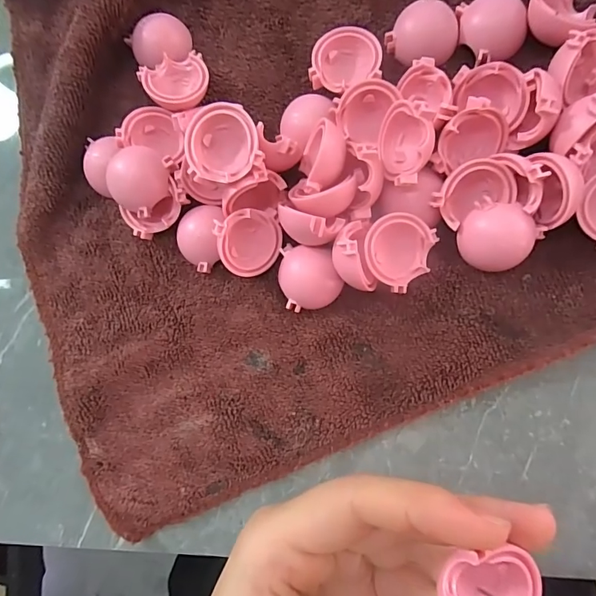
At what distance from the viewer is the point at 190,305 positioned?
200 millimetres

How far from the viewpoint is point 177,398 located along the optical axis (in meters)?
0.195

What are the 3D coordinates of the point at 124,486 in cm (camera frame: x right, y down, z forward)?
(-7.9, 8.6, 19.3)

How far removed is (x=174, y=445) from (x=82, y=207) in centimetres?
12.6

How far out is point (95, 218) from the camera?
21.1cm

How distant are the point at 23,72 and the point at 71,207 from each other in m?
0.083

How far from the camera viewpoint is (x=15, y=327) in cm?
21.5

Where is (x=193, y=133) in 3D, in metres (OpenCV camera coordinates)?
(-0.041, -0.065, 0.168)

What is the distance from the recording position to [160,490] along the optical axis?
19.1 cm

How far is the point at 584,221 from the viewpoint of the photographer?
6.56 inches

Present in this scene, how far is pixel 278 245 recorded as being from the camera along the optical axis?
19.1 cm

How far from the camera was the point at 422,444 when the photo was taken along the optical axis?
0.599 feet

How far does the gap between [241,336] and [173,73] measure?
0.131m

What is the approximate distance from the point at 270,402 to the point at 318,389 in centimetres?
2.3

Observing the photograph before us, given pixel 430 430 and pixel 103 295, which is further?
pixel 103 295

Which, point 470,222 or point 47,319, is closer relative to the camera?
point 470,222

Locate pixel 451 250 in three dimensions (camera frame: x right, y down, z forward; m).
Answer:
(0.066, -0.020, 0.183)

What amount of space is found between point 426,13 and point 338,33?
0.132 feet

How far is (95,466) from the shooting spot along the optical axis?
0.648ft

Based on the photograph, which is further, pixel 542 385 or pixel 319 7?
pixel 319 7
